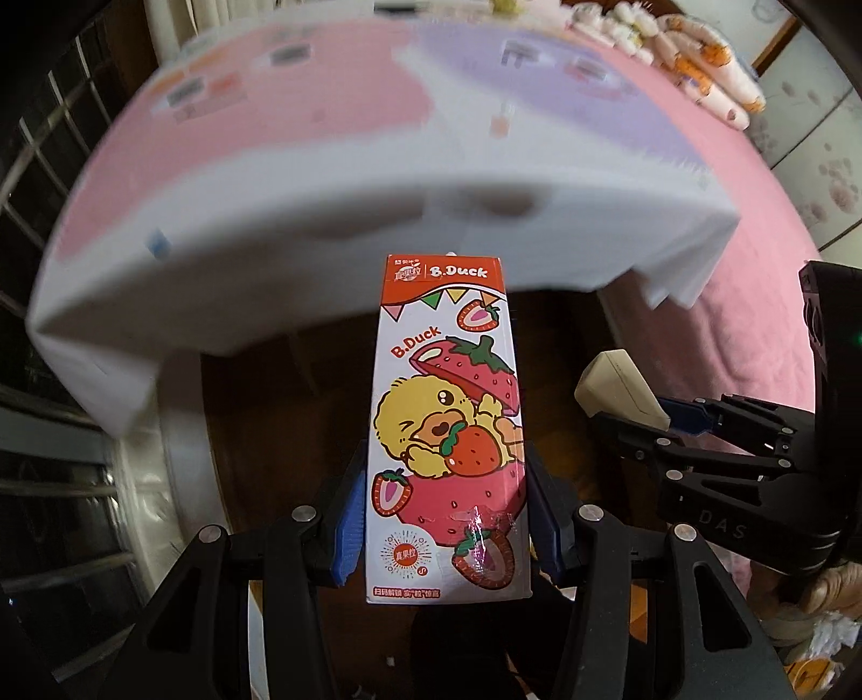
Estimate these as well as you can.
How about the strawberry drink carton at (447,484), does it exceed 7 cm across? No.
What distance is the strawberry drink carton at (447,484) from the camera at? Somewhere near 97 mm.
